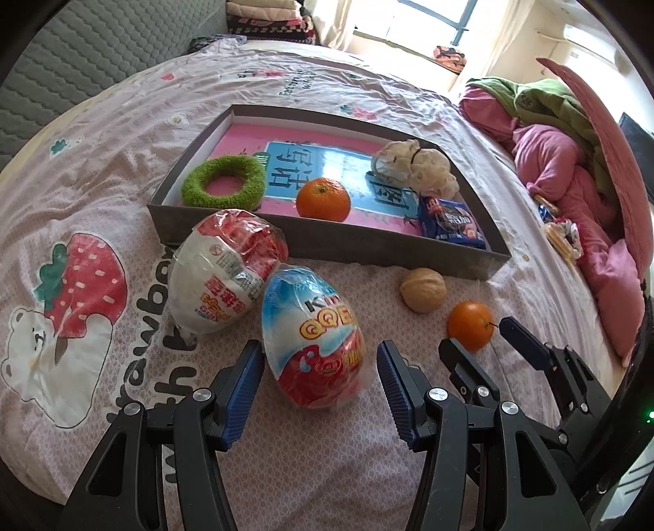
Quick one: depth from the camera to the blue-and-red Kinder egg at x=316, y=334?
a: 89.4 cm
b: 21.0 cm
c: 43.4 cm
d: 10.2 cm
d
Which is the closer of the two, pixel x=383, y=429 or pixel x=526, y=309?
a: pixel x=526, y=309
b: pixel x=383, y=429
b
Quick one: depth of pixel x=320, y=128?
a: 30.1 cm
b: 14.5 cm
a
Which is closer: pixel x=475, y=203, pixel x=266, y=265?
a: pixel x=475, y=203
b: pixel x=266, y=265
b
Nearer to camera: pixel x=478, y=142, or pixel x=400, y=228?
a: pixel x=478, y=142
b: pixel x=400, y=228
b
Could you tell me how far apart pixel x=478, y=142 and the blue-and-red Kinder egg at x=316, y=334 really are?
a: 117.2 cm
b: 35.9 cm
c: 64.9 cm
c
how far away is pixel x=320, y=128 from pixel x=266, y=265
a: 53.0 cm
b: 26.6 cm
b
